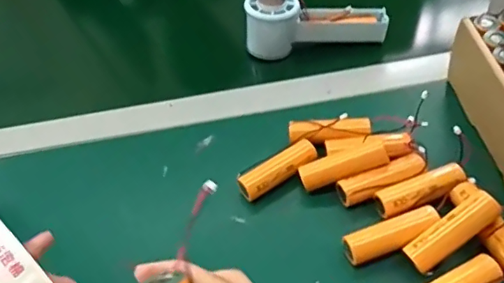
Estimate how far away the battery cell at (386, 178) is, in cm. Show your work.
Endpoints: (339, 196), (425, 162)
True size ≈ 7.5 cm
Size in the image = sqrt((425 - 339)^2 + (196 - 162)^2) = 92 px
Focal length ≈ 500 px
Distance = focal length * true size / size in the image = 500 * 7.5 / 92 = 40.8 cm
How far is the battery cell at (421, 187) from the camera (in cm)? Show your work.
Endpoints: (379, 206), (464, 172)
True size ≈ 7.3 cm
Size in the image = sqrt((464 - 379)^2 + (206 - 172)^2) = 92 px
Distance = focal length * true size / size in the image = 500 * 7.3 / 92 = 39.7 cm
